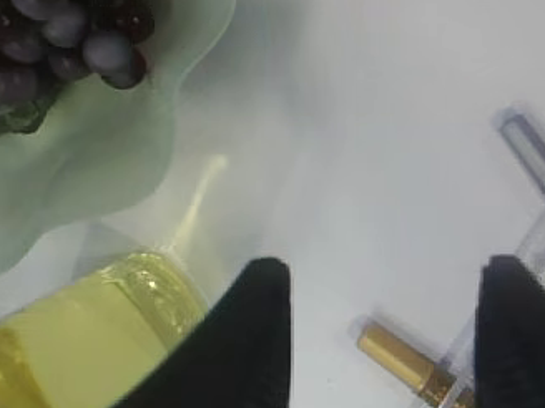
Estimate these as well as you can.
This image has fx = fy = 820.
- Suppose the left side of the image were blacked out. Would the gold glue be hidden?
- no
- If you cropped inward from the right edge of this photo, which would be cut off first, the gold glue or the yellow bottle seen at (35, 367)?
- the gold glue
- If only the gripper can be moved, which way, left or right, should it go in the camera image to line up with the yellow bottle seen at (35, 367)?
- left
